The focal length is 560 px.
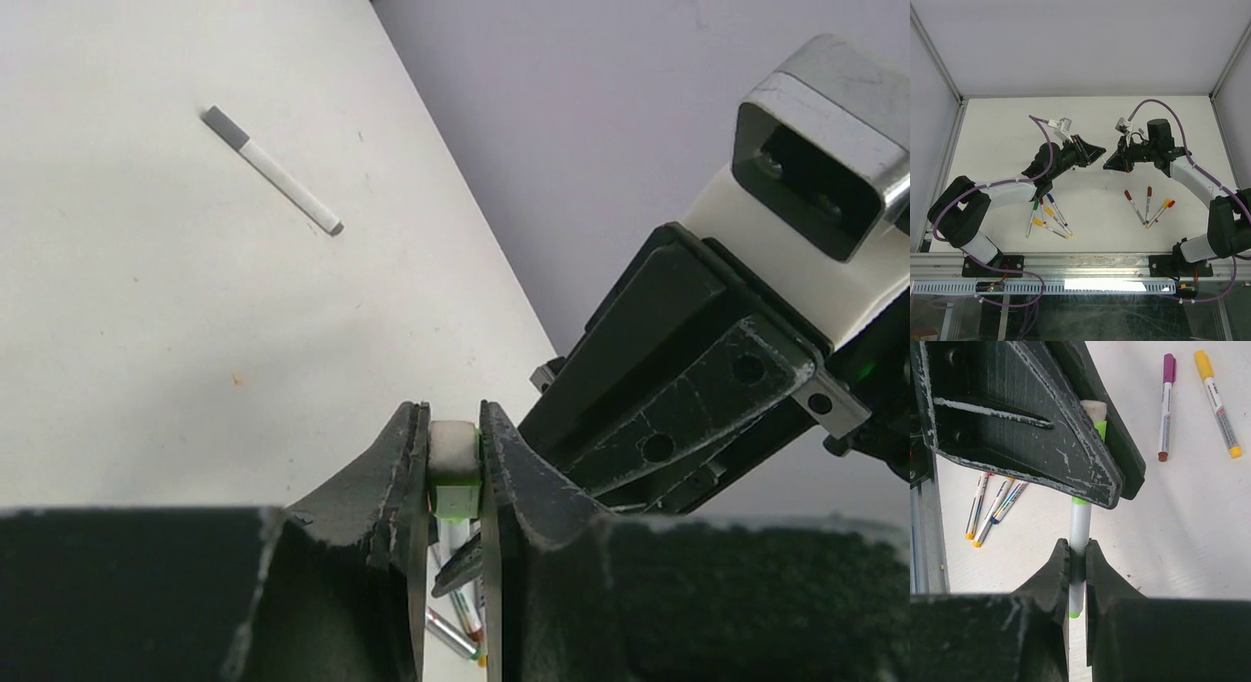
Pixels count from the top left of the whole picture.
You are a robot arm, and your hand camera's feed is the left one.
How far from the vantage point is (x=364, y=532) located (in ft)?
0.20

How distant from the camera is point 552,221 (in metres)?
0.67

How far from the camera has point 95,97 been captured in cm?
32.5

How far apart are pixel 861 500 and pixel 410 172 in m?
0.60

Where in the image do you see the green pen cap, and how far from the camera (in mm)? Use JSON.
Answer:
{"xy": [457, 498], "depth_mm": 117}

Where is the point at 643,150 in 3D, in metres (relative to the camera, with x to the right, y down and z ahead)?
(0.205, -0.214, 0.606)

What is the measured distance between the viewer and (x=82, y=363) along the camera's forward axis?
26.3 cm

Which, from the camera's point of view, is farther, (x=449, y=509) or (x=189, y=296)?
(x=189, y=296)

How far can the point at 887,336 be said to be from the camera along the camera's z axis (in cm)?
21.5

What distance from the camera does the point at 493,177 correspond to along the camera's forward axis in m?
0.68

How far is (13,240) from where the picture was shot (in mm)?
261

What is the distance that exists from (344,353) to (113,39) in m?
0.25

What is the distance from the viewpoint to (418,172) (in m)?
0.59

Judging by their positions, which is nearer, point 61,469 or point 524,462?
point 524,462

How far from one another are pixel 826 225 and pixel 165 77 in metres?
0.40

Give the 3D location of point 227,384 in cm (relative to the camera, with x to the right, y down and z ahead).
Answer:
(-13.1, 2.2, 31.8)

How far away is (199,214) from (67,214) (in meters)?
0.08

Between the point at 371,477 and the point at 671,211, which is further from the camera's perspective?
the point at 671,211
